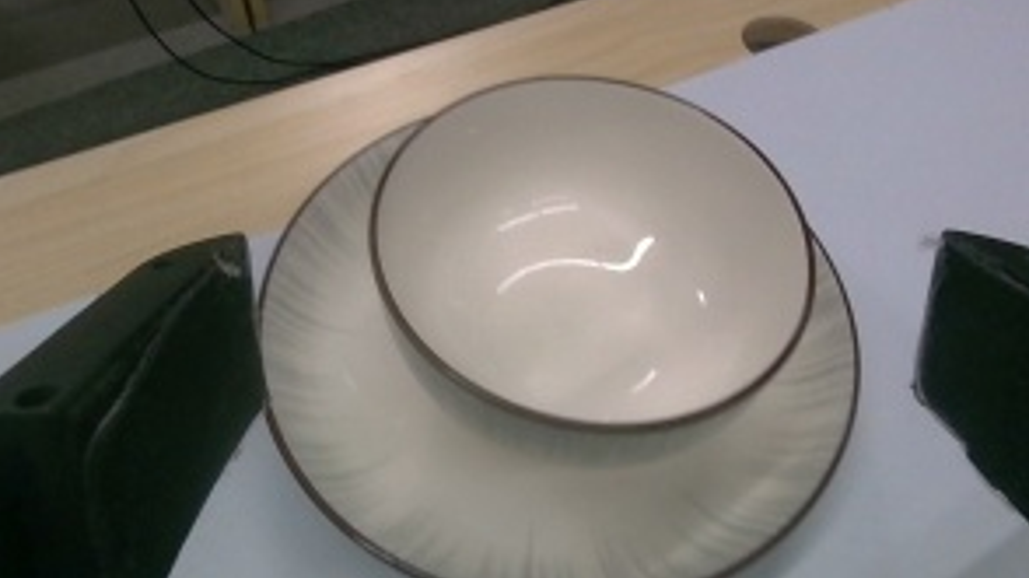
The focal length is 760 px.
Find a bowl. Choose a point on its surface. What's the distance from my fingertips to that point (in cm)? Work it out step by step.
Where the fingertips would meet: at (576, 268), depth ≈ 11.4 cm
Bowl: at (607, 306), depth ≈ 25.0 cm
Ahead = object depth - fingertip depth = 25.0 - 11.4 = 13.6 cm
Right of the fingertips ≈ 2.2 cm
Down from the fingertips ≈ 2.2 cm
Straight-line distance = √(ahead² + right² + down²) = √(13.6² + 2.2² + 2.2²) = 14.0 cm
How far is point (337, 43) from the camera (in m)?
1.430
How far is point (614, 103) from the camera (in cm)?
23.3
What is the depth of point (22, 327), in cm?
25.2
